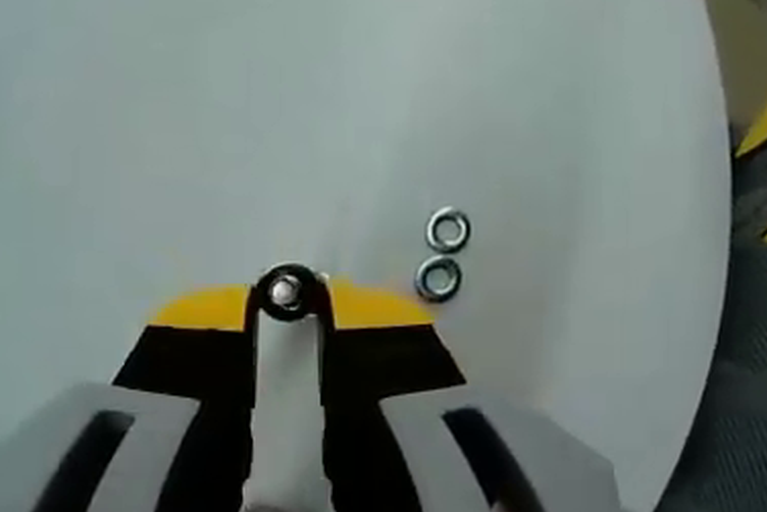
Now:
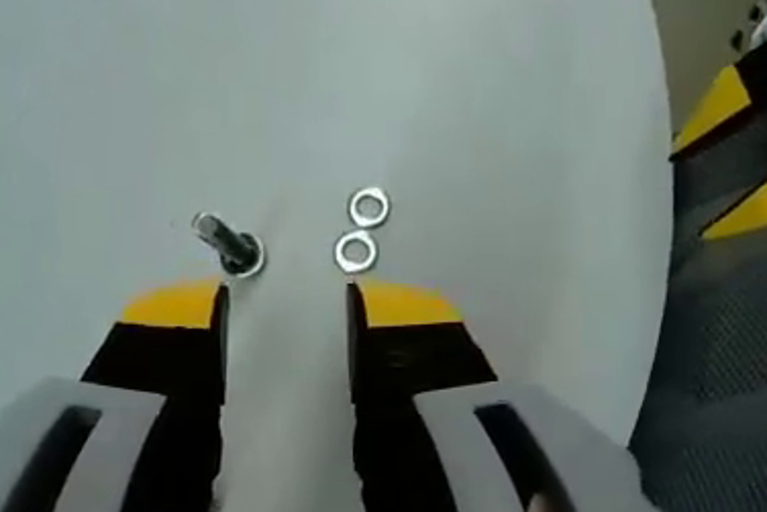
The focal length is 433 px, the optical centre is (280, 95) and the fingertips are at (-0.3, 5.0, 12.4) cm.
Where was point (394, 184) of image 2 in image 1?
[443, 186]
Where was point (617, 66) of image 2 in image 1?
[668, 48]
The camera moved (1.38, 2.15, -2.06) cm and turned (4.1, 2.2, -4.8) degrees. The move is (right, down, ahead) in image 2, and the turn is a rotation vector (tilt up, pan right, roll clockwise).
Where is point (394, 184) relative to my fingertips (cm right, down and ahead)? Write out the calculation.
Same point in image 1: (443, 186)
Lens distortion: too large to triangulate
Depth by eye ≈ 19.2 cm
Right of the camera ≈ 5.3 cm
Down from the camera ≈ 4.1 cm
From the fingertips = (right, down, depth) - fingertips = (5.3, 4.1, 19.2) - (-0.3, 5.0, 12.4) = (5.6, -0.9, 6.8) cm
Between the fingers? no
